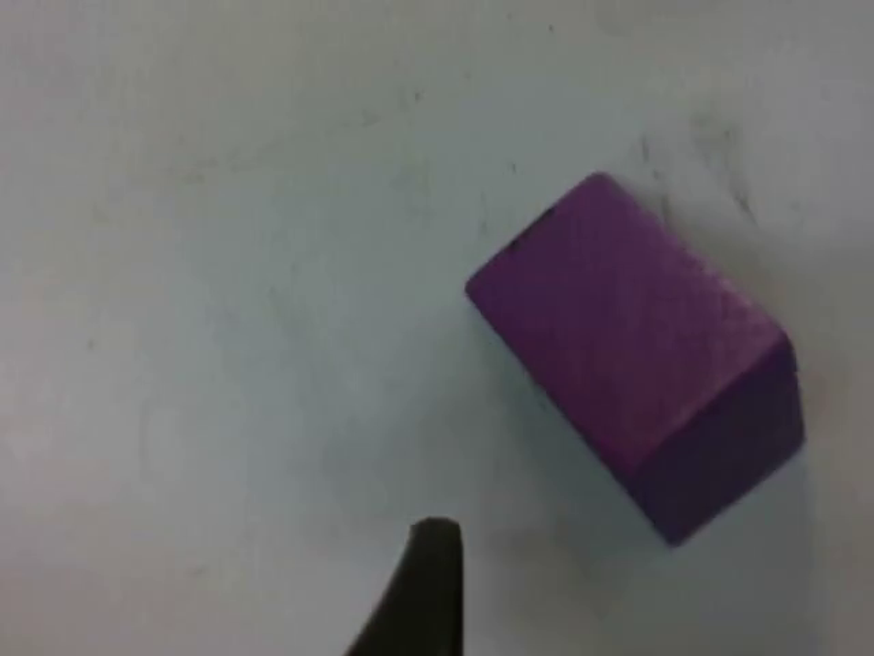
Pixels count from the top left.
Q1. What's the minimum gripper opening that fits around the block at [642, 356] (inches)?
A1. 1.2 inches

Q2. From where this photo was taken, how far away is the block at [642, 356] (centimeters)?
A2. 12.1 centimeters

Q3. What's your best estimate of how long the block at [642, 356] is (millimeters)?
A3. 61 millimeters

